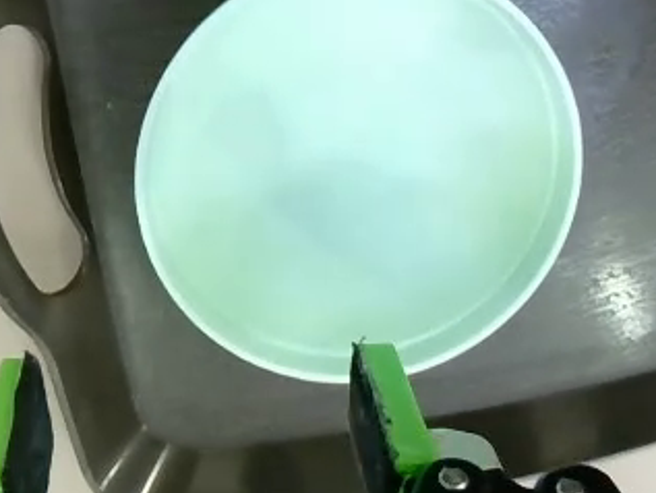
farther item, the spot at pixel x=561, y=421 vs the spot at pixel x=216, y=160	The spot at pixel x=561, y=421.
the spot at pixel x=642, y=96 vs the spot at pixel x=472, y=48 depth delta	6.7 cm.
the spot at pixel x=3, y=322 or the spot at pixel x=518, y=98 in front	The spot at pixel x=518, y=98.
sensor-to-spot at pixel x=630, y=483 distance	33.4 cm.
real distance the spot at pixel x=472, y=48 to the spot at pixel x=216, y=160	6.9 cm.
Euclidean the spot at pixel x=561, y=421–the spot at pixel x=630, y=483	8.3 cm.
